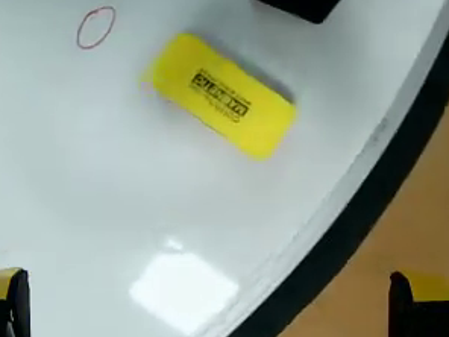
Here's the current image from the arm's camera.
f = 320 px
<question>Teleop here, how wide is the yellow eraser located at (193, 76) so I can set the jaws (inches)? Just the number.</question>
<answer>1.8</answer>
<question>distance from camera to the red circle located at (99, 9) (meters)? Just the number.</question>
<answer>0.265</answer>
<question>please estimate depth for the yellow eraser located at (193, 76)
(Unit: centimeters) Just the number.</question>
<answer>23.2</answer>
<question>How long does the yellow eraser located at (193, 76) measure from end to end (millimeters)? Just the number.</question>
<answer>109</answer>
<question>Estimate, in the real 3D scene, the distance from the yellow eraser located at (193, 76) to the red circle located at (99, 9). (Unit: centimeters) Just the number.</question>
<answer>11.9</answer>
